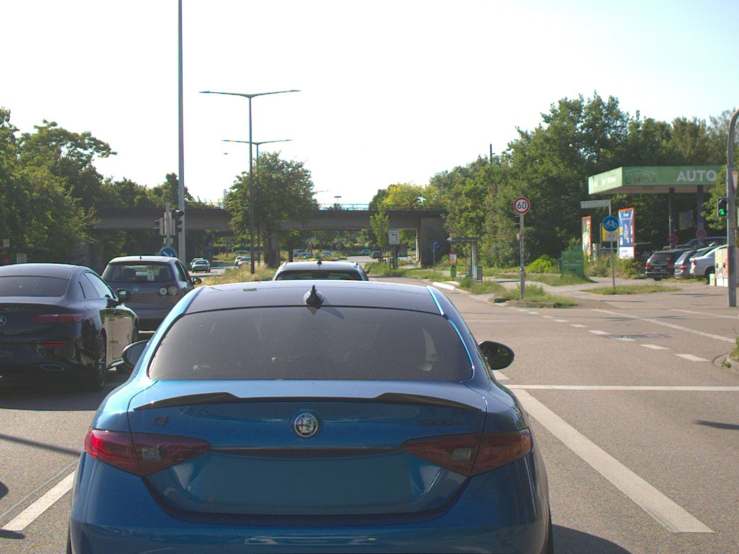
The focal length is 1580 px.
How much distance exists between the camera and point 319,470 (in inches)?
210

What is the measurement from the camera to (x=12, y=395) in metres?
17.7

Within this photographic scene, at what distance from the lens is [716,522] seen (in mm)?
9341

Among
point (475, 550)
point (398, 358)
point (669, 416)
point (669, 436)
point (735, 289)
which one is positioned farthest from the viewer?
point (735, 289)

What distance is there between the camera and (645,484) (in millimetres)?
10903

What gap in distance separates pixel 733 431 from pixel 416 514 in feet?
31.5

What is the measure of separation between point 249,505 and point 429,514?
61cm

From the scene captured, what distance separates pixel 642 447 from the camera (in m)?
13.1

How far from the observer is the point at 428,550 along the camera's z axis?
525 centimetres

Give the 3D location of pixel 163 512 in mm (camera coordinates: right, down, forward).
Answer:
(-696, 790, 5347)

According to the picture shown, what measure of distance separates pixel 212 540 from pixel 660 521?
4.64 meters

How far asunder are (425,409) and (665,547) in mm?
3353

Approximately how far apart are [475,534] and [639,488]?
5.66 metres

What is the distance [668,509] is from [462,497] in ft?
15.5

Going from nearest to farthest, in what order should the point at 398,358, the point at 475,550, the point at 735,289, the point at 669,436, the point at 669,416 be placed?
the point at 475,550 < the point at 398,358 < the point at 669,436 < the point at 669,416 < the point at 735,289

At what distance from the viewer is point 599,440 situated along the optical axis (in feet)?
44.5

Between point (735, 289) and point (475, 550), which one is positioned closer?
point (475, 550)

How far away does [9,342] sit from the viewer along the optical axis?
651 inches

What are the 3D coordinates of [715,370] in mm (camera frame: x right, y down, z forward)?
(4733, 1269, 21621)

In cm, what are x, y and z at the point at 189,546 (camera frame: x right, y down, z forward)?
(-61, 90, 532)

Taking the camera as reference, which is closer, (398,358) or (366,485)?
(366,485)

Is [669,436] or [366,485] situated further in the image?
[669,436]

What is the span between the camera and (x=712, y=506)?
993cm
